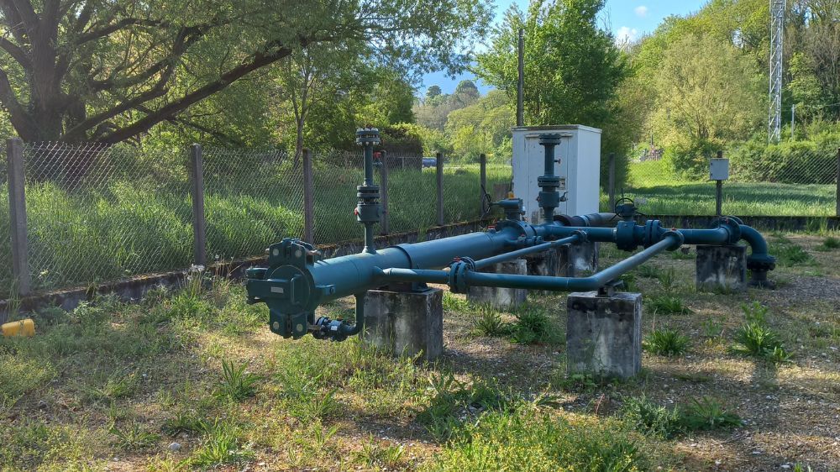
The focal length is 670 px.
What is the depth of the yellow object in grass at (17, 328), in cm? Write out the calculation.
Edge pixels: (0, 327), (35, 327)
Real span ≈ 27.9 cm
Apparent span = 35 − 0 = 35 px
Depth = focal length × real span / apparent span = 670 × 27.9 / 35 = 534.1 cm
